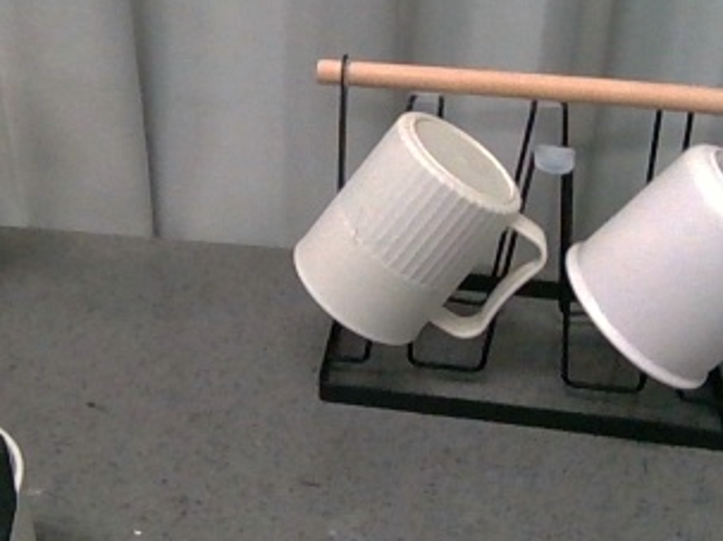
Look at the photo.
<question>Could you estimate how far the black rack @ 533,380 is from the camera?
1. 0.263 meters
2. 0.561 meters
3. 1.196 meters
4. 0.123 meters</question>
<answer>2</answer>
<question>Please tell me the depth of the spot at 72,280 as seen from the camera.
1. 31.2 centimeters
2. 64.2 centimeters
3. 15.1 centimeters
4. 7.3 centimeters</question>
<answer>2</answer>
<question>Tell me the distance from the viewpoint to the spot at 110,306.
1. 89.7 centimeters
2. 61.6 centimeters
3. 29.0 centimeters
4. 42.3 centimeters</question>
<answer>2</answer>
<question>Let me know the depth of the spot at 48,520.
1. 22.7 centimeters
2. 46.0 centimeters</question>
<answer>2</answer>
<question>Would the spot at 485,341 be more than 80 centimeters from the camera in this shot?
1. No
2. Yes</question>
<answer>1</answer>
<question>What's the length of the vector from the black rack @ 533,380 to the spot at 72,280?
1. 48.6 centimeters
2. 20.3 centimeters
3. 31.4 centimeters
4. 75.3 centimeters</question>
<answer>3</answer>
